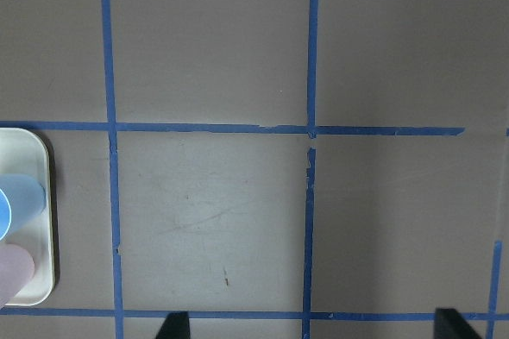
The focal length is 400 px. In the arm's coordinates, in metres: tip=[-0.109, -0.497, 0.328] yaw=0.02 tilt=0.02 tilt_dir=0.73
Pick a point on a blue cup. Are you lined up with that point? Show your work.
Blue cup: at (21, 192)
Spot straight below the gripper: (286, 194)
Offset right in the image ≈ -0.297 m
Offset up in the image ≈ 0.014 m
Image right, in the arm's axes = (cos(yaw), sin(yaw)) = (cos(0.02), sin(0.02)) = (1.000, 0.020)
Image up, in the arm's axes = (-sin(yaw), cos(yaw)) = (-0.020, 1.000)
Move = offset right × image right + offset up × image up = -0.297 × (1.000, 0.020) + 0.014 × (-0.020, 1.000) = (-0.297, 0.008) m
Goal = tip + move = (-0.109, -0.497) + (-0.297, 0.008) = (-0.406, -0.489) m
Length of the move = √((-0.297)² + 0.008²) = 0.297 m
Lined up (within 0.02 m)? 0.297 ≥ 0.02, so no
